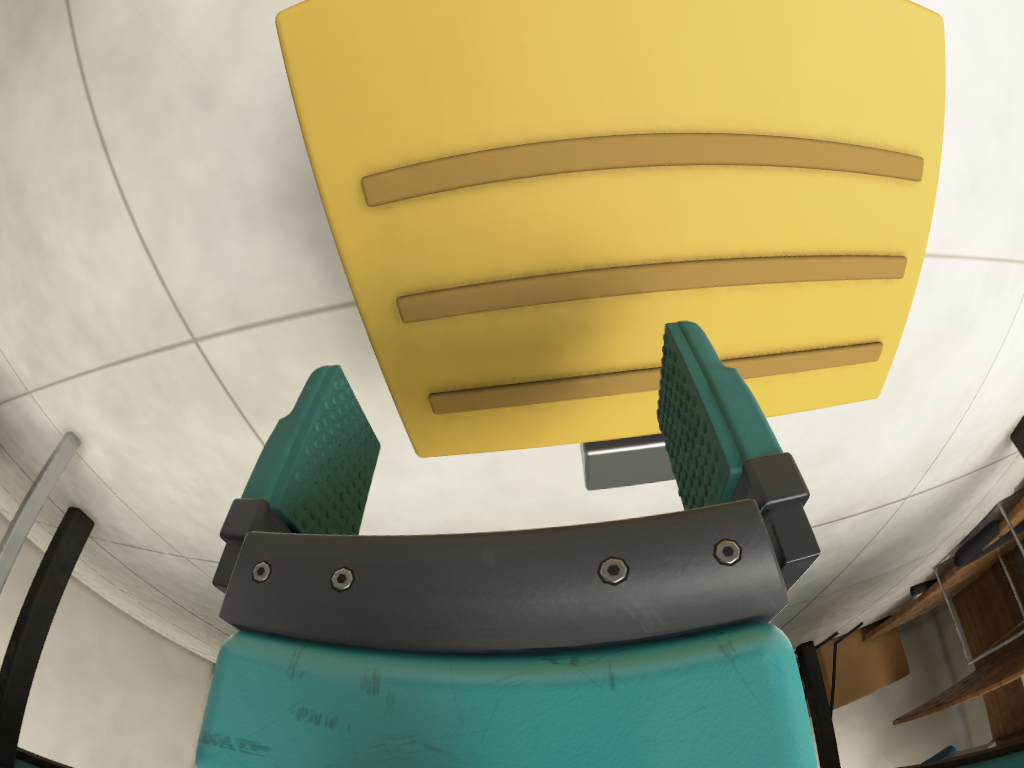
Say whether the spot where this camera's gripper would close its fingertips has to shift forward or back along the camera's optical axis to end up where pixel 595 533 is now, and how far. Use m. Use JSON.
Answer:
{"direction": "back", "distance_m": 0.068}

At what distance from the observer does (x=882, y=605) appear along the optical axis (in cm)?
117.3

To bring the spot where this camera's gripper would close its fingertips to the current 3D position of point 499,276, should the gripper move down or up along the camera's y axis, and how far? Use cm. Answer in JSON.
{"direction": "up", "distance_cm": 4.4}

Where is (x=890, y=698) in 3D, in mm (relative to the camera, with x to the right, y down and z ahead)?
(2177, 1809, 1321)

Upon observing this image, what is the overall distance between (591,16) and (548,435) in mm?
182

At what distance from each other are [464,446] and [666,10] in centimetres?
21.0

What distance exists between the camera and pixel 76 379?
1.241ft

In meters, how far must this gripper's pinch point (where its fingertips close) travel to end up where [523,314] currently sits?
0.052

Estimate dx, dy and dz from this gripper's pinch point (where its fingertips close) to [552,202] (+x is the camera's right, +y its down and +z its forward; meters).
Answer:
(0.016, -0.067, 0.013)

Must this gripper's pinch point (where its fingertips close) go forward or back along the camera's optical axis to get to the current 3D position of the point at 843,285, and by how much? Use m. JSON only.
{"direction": "forward", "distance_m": 0.025}

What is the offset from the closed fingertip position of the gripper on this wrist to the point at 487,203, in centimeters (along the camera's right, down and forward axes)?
(-0.7, -6.7, 1.4)

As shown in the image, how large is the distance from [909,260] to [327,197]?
0.870 feet

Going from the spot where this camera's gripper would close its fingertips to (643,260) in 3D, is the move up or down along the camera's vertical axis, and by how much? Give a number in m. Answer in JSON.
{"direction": "up", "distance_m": 0.050}

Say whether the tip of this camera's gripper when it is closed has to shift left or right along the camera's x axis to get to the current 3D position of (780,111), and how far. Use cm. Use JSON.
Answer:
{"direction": "right", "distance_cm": 10.1}

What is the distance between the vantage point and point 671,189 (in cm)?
13.9

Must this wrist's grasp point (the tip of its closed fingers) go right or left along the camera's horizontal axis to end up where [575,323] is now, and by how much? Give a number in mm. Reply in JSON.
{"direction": "right", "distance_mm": 28}

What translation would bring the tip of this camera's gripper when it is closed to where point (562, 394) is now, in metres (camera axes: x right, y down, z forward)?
(0.025, 0.002, 0.061)

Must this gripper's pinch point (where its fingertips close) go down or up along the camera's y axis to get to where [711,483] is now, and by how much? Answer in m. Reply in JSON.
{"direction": "down", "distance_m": 0.019}

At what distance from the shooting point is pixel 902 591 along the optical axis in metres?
1.089

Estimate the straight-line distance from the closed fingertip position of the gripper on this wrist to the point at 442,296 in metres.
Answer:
0.055
